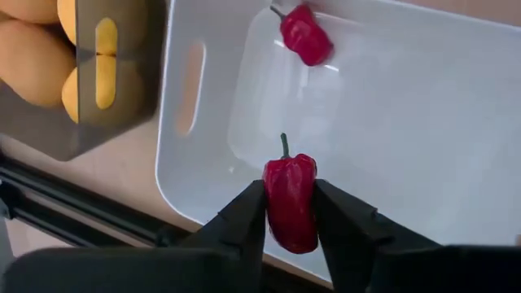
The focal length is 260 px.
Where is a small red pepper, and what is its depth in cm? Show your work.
Position in the image: (306, 39)
Edge pixels: (284, 43), (316, 22)
Size in the image = √((316 - 284)² + (43 - 22)²) = 38 px
True size ≈ 2.3 cm
Depth = focal length × true size / size in the image = 260 × 2.3 / 38 = 15.7 cm
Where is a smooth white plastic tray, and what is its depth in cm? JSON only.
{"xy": [400, 114], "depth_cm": 18.0}
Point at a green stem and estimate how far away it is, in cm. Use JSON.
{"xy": [282, 135], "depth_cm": 20.4}
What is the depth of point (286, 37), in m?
0.168
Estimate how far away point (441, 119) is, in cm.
17.4
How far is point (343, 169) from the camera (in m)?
0.203
